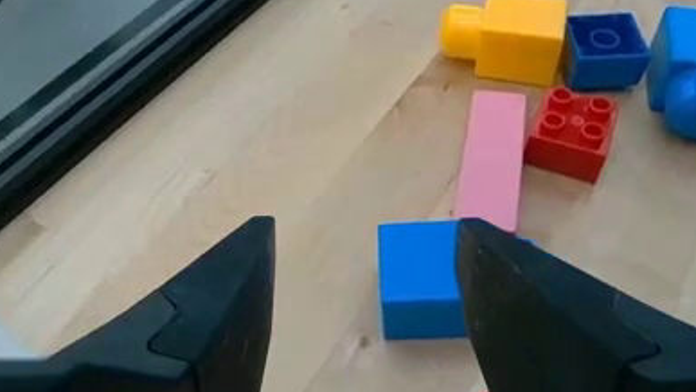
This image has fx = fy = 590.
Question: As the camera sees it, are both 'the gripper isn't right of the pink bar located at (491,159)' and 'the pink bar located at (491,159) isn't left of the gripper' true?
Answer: Yes.

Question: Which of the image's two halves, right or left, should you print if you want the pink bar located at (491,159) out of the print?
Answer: Left.

